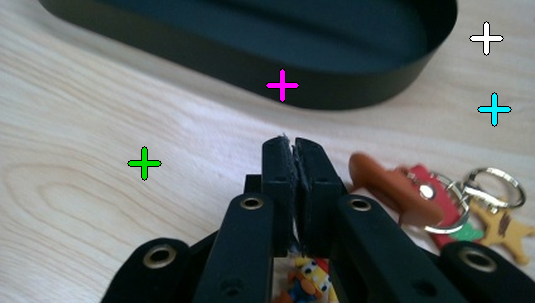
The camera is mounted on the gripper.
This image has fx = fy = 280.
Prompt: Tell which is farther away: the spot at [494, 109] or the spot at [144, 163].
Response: Probably the spot at [494, 109].

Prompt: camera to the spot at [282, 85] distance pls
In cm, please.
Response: Roughly 14.1 centimeters from the viewpoint.

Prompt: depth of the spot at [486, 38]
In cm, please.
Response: I'd estimate 19.0 centimeters.

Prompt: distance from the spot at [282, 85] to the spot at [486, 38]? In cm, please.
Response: My estimate is 16.0 centimeters.

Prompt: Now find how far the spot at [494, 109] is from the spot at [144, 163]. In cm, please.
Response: The distance is about 19.5 centimeters.

